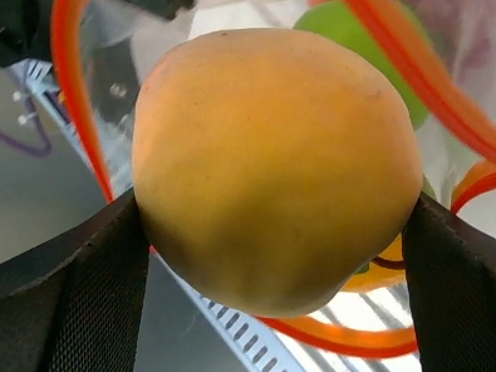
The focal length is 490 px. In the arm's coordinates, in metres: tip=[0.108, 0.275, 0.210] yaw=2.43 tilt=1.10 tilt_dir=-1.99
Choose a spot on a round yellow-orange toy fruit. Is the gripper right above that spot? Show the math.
Round yellow-orange toy fruit: pixel (278, 166)
Going straight down, the gripper lands at: (275, 225)
Gap right in the image ≈ 0.021 m
Gap up in the image ≈ 0.012 m
Image right, in the arm's axes = (cos(yaw), sin(yaw)) = (cos(2.43), sin(2.43)) = (-0.757, 0.653)
Image up, in the arm's axes = (-sin(yaw), cos(yaw)) = (-0.653, -0.757)
Move = gap right × image right + gap up × image up = 0.021 × (-0.757, 0.653) + 0.012 × (-0.653, -0.757) = (-0.024, 0.005) m
Goal = tip + move = (0.108, 0.275) + (-0.024, 0.005) = (0.084, 0.280) m
Distance to move = √((-0.024)² + 0.005²) = 0.025 m
Lined up (within 0.02 m)? 0.025 ≥ 0.02, so no
